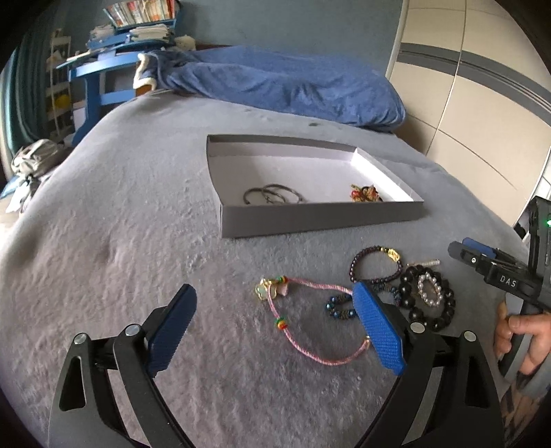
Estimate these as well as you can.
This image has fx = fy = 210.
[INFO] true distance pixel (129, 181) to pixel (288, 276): 22 cm.
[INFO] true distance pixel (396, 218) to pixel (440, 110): 157 cm.
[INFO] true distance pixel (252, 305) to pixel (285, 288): 3 cm.
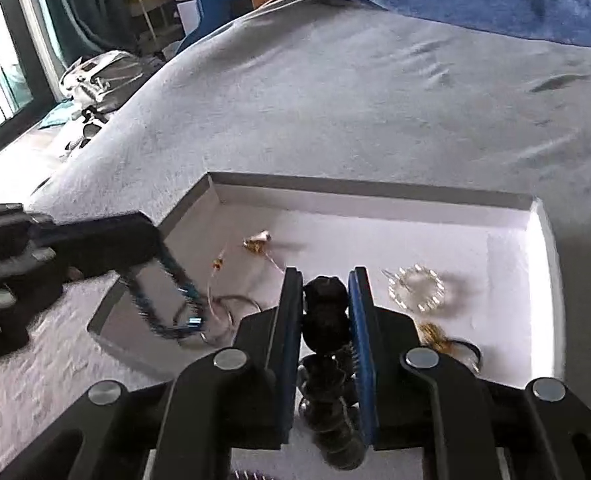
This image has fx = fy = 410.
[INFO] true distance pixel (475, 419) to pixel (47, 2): 207 cm.
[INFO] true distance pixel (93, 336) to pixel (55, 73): 197 cm.
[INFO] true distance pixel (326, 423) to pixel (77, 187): 45 cm.
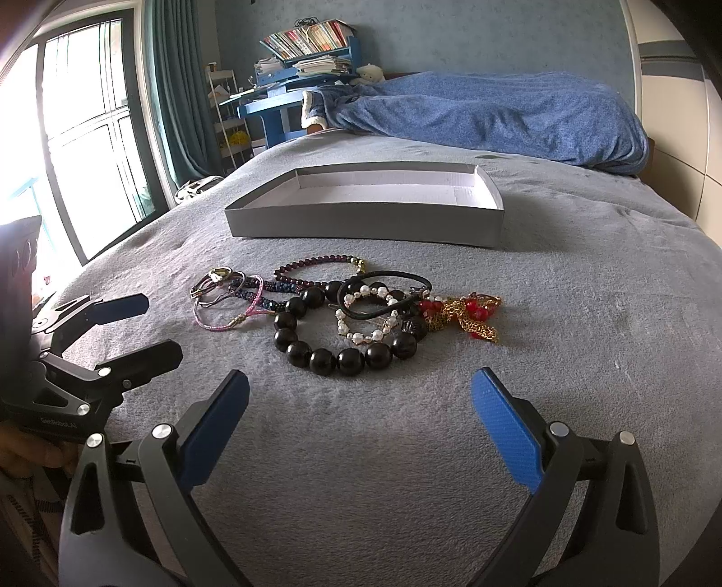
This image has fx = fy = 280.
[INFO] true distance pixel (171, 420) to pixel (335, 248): 19 cm.
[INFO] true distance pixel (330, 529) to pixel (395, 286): 15 cm.
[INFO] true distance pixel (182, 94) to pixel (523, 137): 209 cm.
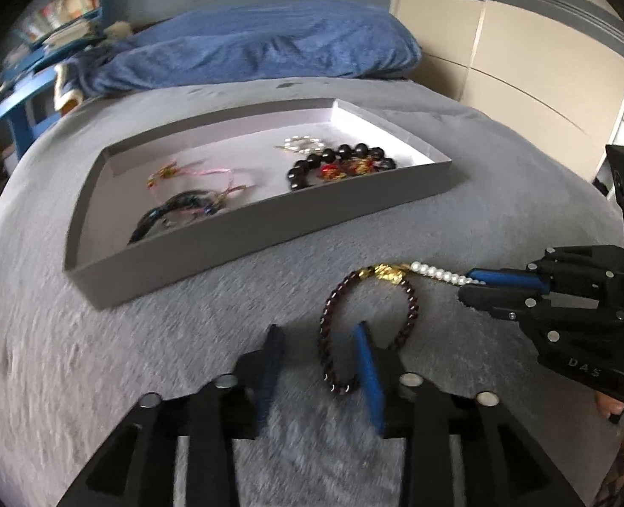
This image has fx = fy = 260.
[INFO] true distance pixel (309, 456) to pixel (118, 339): 11 cm.
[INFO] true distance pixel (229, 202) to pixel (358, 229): 10 cm.
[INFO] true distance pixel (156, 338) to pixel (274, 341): 6 cm.
